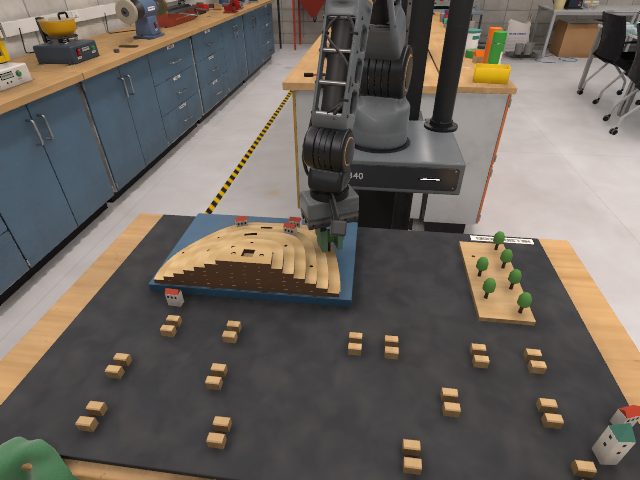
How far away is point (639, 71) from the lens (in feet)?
11.27

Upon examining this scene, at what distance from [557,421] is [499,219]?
222.0 centimetres

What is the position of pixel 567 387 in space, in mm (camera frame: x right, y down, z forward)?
(352, 210, 567)

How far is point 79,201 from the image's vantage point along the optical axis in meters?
2.32

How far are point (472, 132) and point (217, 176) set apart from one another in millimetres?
1879

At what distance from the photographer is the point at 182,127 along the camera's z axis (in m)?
3.51

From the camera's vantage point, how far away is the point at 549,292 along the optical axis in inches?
28.62

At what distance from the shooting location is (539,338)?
640 mm

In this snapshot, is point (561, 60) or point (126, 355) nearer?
point (126, 355)

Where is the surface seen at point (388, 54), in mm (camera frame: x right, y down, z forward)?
(141, -382, 821)

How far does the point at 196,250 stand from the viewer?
30.00 inches

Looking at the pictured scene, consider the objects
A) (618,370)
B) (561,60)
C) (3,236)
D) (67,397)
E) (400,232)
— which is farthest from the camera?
(561,60)

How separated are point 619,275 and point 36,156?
3050 mm

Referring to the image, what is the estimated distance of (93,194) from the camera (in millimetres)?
2431

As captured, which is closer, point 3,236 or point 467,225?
point 3,236

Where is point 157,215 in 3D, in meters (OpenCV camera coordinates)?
(-0.397, -0.060, 0.974)

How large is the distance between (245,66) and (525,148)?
3.49m

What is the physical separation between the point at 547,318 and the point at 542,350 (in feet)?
0.26

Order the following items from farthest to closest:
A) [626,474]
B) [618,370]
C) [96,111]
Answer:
1. [96,111]
2. [618,370]
3. [626,474]

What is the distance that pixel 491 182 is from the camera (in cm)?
294.7

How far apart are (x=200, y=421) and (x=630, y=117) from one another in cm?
511.1

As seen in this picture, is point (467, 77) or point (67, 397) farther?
point (467, 77)

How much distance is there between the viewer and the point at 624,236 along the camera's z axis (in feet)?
7.78
